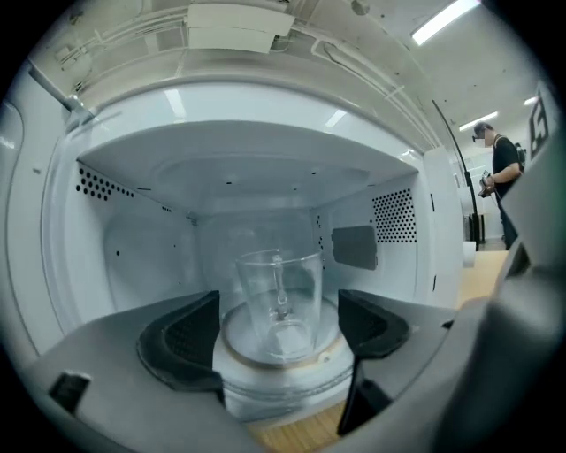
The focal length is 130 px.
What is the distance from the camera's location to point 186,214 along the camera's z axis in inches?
8.18

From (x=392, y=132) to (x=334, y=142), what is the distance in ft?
0.285

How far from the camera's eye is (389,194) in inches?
5.83

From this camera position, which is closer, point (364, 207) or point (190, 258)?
point (364, 207)

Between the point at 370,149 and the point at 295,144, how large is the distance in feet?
0.187

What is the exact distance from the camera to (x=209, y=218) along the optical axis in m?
0.275

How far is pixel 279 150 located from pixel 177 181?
0.090 metres

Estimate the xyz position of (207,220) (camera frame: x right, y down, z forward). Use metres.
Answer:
(-0.168, -0.012, 0.276)

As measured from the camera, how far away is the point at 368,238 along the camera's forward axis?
0.189 metres

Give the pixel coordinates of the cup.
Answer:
(278,297)

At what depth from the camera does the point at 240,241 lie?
30.4 centimetres

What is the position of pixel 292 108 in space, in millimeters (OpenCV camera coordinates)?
(6, -67, 61)

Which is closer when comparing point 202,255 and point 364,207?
point 364,207

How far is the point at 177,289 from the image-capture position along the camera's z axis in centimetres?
16.4

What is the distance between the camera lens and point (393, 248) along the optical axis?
14.8cm

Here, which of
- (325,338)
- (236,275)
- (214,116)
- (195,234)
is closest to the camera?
(214,116)

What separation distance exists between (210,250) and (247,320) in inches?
6.89

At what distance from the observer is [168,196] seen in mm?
118

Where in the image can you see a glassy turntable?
[305,362]
